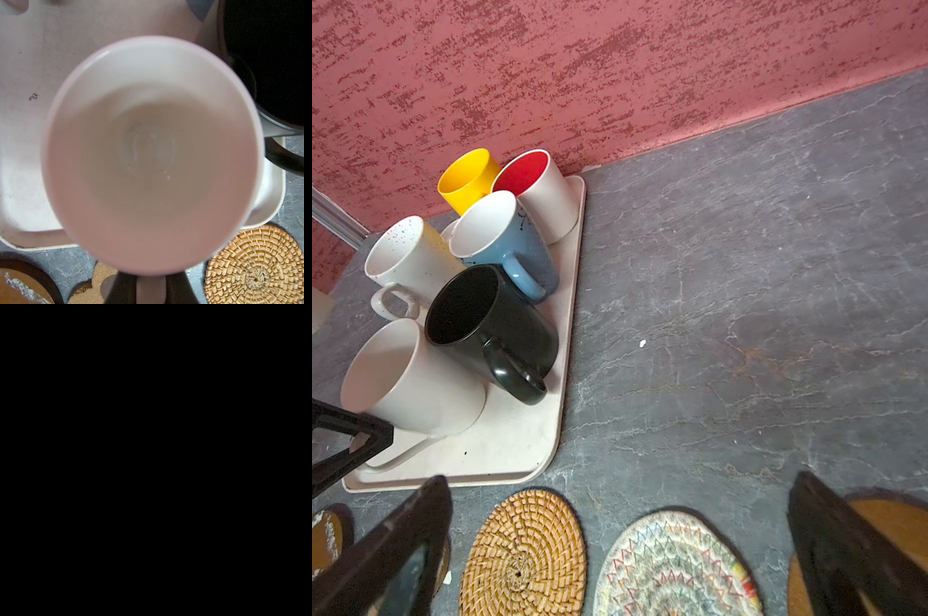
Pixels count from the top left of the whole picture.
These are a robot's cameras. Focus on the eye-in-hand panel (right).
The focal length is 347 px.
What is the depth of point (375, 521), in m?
0.340
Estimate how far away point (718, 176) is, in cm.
39.9
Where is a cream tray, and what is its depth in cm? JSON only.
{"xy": [502, 448], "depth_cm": 32.3}
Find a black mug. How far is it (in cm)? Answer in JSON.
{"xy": [490, 320], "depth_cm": 28.3}
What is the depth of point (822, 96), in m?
0.411
